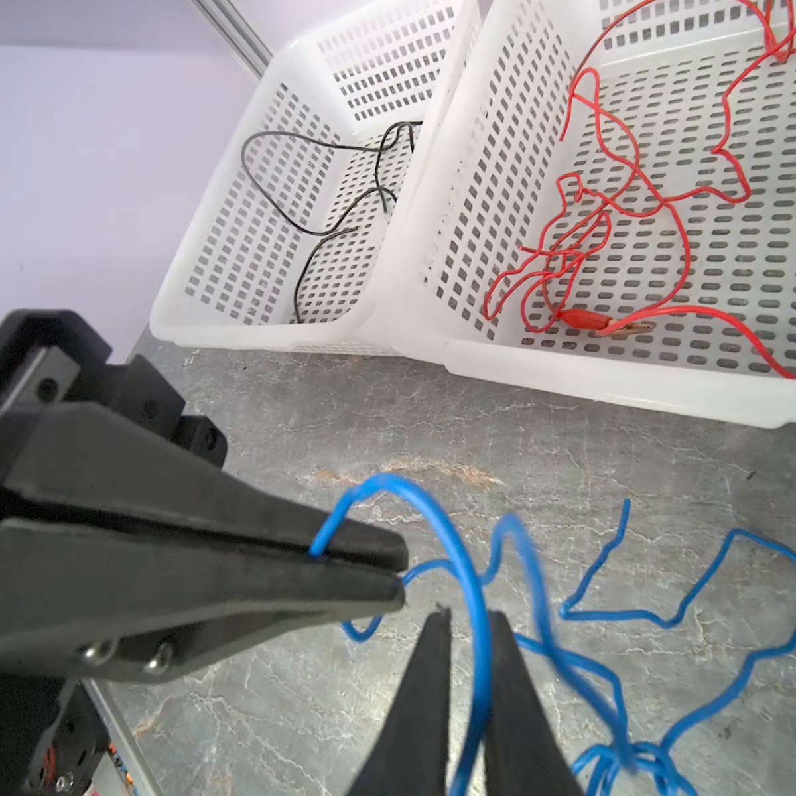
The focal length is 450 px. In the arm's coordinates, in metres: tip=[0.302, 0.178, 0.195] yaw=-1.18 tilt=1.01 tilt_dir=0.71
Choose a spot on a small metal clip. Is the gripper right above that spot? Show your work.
Small metal clip: pixel (631, 328)
Going straight down, the gripper lands at: (612, 627)
Offset right in the picture ≈ 0.040 m
Offset up in the picture ≈ 0.160 m
Picture right, in the arm's axes = (cos(yaw), sin(yaw)) = (cos(-1.18), sin(-1.18)) = (0.381, -0.925)
Picture up, in the arm's axes = (-sin(yaw), cos(yaw)) = (0.925, 0.381)
Move = offset right × picture right + offset up × picture up = 0.040 × (0.381, -0.925) + 0.160 × (0.925, 0.381) = (0.163, 0.024) m
Target = tip + move = (0.302, 0.178) + (0.163, 0.024) = (0.465, 0.202) m
Length of the move = √(0.163² + 0.024²) = 0.165 m
Lined up (within 0.02 m)? 0.165 ≥ 0.02, so no
